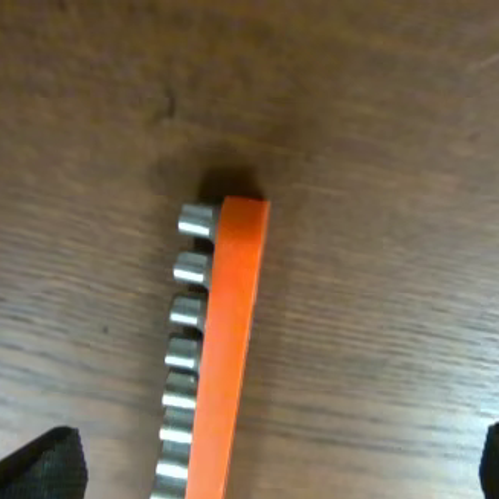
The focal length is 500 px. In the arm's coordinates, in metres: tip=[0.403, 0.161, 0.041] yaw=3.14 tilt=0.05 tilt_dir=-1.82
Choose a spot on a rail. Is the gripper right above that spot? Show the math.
Rail: at (217, 367)
Where the gripper would land: (281, 327)
Gap right in the image ≈ -0.016 m
Gap up in the image ≈ -0.001 m
Image right, in the arm's axes = (cos(yaw), sin(yaw)) = (cos(3.14), sin(3.14)) = (-1.000, 0.002)
Image up, in the arm's axes = (-sin(yaw), cos(yaw)) = (-0.002, -1.000)
Move = gap right × image right + gap up × image up = -0.016 × (-1.000, 0.002) + (-0.001) × (-0.002, -1.000) = (0.016, 0.001) m
New position = tip + move = (0.403, 0.161) + (0.016, 0.001) = (0.419, 0.162) m
Distance to move = √(0.016² + 0.001²) = 0.016 m
Lined up (within 0.02 m)? 0.016 < 0.02, so yes
